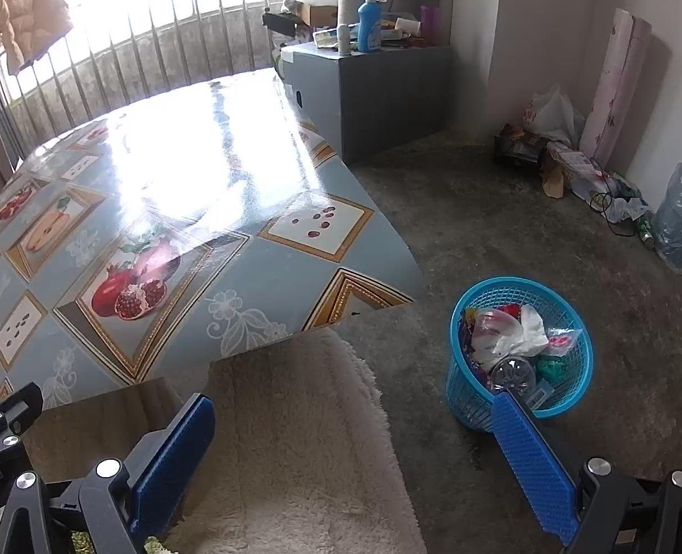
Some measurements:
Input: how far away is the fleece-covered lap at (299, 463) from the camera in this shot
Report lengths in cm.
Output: 20.8
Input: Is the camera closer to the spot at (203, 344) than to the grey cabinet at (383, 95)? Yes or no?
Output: Yes
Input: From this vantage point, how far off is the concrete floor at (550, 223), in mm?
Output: 977
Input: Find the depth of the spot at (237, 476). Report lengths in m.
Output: 0.200
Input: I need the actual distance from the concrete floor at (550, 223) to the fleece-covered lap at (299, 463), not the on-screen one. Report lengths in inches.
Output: 43.3
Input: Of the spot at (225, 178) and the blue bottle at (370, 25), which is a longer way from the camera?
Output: blue bottle at (370, 25)
